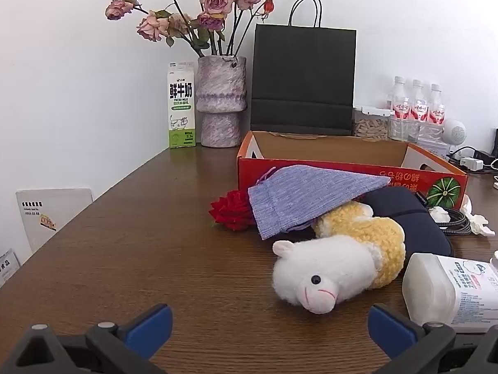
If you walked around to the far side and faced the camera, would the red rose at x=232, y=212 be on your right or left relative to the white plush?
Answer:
right
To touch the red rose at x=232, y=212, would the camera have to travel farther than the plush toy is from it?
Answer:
yes
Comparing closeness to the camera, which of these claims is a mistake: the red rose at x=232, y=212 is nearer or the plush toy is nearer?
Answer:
the red rose is nearer
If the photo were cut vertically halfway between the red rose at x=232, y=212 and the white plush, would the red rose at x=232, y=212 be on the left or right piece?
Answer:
left
